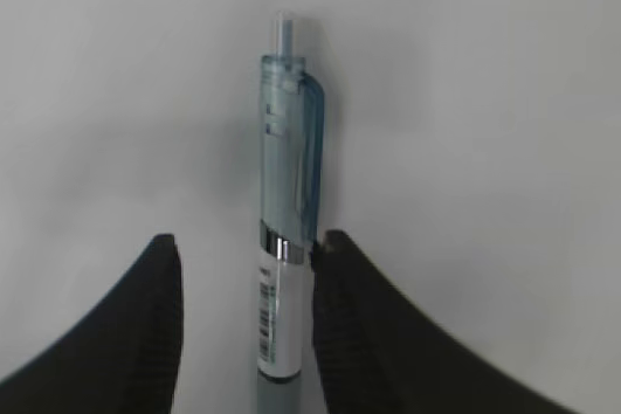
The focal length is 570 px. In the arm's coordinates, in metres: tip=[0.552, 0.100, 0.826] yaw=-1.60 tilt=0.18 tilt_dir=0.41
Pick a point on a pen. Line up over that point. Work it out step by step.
Pen: at (285, 174)
Going straight down, the gripper lands at: (252, 191)
Error right in the picture: about 0.009 m
Error up in the picture: about 0.008 m
Picture right, in the arm's axes = (cos(yaw), sin(yaw)) = (cos(-1.60), sin(-1.60)) = (-0.029, -1.000)
Picture up, in the arm's axes = (-sin(yaw), cos(yaw)) = (1.000, -0.029)
Move = error right * picture right + error up * picture up = 0.009 * (-0.029, -1.000) + 0.008 * (1.000, -0.029) = (0.008, -0.009) m
New position = tip + move = (0.552, 0.100) + (0.008, -0.009) = (0.560, 0.091) m
Distance to move = sqrt(0.008^2 + (-0.009)^2) = 0.012 m
Lined up before moving (within 0.02 m)? 0.012 < 0.02, so yes
